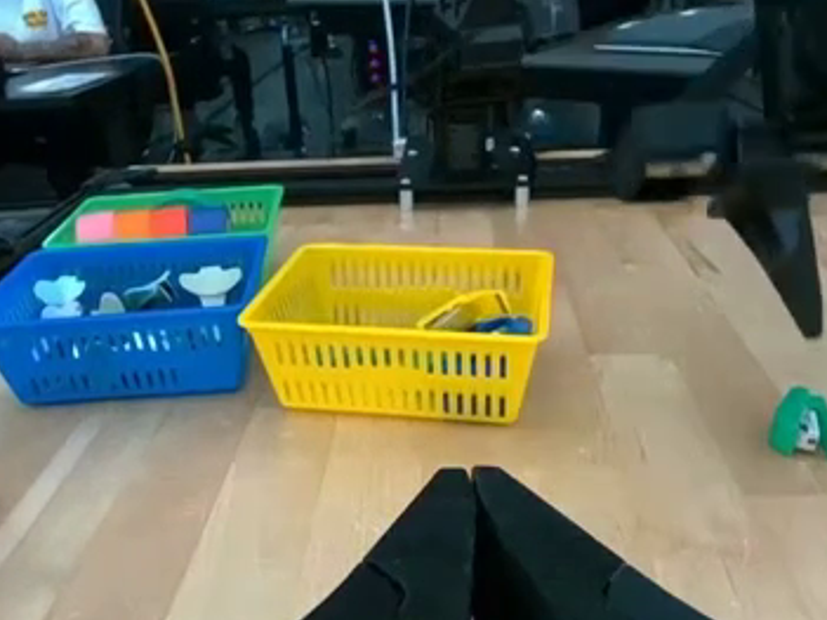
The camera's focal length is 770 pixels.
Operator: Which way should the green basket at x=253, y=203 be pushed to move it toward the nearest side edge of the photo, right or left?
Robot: left
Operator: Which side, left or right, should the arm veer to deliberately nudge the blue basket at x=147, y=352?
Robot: left
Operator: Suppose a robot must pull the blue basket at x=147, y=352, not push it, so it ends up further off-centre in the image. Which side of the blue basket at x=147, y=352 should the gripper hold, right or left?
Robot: left
